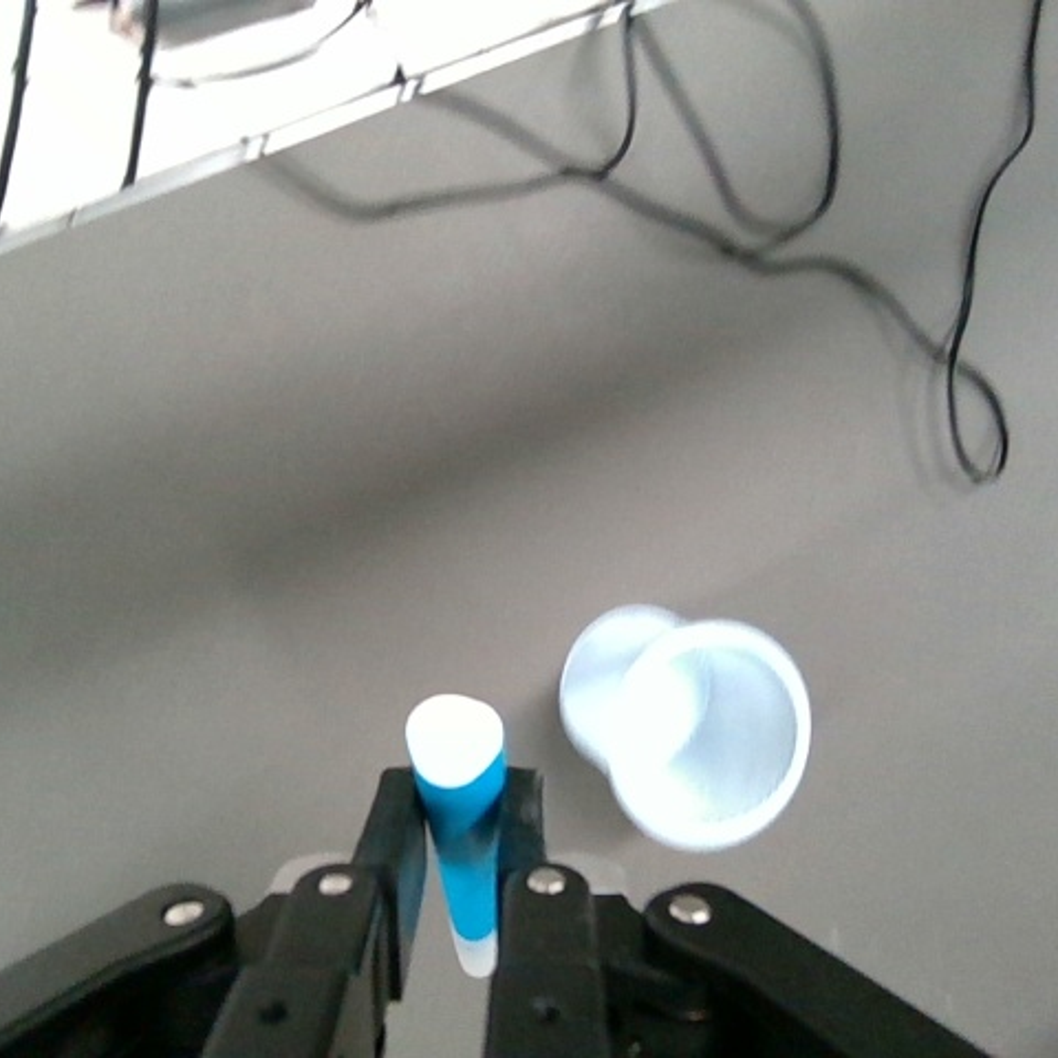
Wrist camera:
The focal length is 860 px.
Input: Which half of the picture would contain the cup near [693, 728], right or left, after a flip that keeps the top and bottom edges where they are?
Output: left
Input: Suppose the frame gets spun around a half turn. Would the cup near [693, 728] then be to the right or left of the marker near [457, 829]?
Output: left
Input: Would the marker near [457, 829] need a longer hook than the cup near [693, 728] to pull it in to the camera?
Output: no
